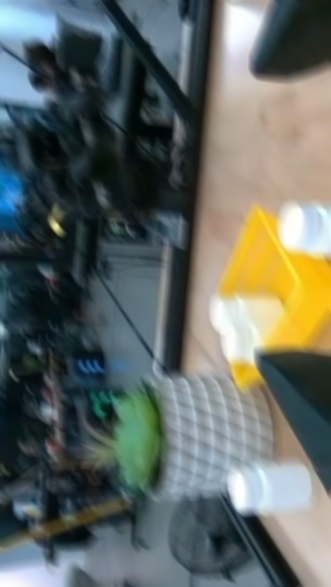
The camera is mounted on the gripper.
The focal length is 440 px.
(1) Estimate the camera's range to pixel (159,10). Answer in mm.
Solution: 2907 millimeters
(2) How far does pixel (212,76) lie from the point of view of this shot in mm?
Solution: 690 millimeters
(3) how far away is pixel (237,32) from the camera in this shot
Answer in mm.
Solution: 598 millimeters
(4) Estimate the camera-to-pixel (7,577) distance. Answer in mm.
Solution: 4597 millimeters
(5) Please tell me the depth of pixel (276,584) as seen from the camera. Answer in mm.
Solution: 450 millimeters
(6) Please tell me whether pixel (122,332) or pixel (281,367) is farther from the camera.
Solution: pixel (122,332)
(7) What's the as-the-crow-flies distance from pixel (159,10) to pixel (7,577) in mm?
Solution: 5287 millimeters
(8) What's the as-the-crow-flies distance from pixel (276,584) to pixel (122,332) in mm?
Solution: 3489 millimeters
